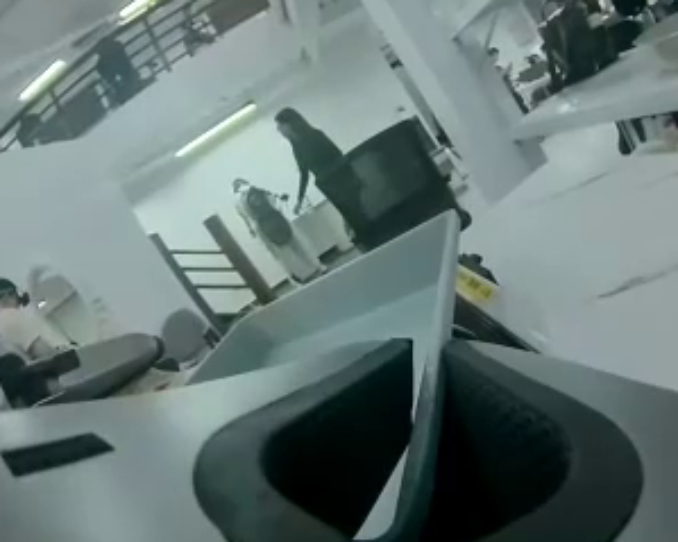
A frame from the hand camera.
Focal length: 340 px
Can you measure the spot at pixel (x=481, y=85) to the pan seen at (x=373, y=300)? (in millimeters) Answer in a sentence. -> The distance separating the spot at pixel (x=481, y=85) and the pan seen at (x=373, y=300) is roughly 1122 mm.
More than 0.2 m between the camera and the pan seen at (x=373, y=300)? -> Yep
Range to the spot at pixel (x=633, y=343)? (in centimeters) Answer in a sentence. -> Relative to the camera, the spot at pixel (x=633, y=343) sits at a depth of 18.4 cm.
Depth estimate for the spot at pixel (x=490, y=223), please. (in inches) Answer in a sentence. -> The depth of the spot at pixel (x=490, y=223) is 19.7 in.
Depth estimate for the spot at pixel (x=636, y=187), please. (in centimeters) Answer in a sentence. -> Seen from the camera, the spot at pixel (x=636, y=187) lies at a depth of 29.2 cm.
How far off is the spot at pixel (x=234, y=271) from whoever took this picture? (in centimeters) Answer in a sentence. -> In camera coordinates, the spot at pixel (x=234, y=271) has a depth of 395.2 cm.
